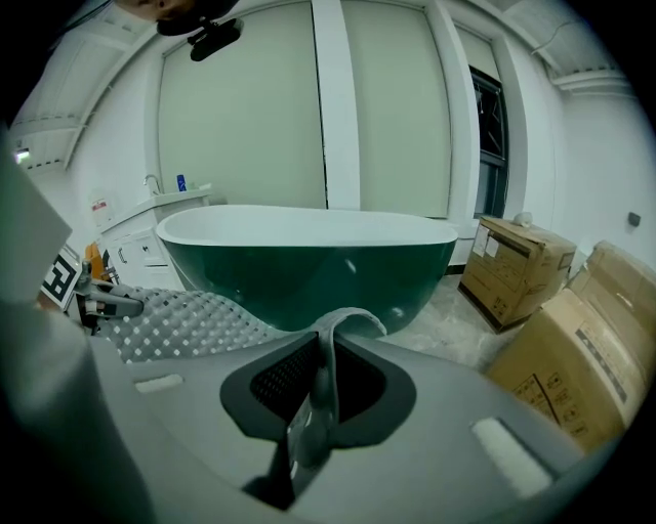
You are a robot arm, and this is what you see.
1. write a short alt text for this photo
a wide, round-edged view of a white-walled room with a green bathtub and cardboard boxes, seen from a gripper camera.
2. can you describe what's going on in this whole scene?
a gray gripper-like device fills the bottom of the view, facing a dark green bathtub with a white inside. there's a white cabinet on the left, two cardboard boxes on the right, and tall pale panels along the back wall. the image has a fisheye look with dark corners.
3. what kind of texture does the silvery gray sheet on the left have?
a bumpy, quilted-looking grid
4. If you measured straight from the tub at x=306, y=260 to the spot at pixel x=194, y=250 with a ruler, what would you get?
~291 millimetres
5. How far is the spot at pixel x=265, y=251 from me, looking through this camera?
~332 millimetres
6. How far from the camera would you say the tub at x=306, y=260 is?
~356 millimetres
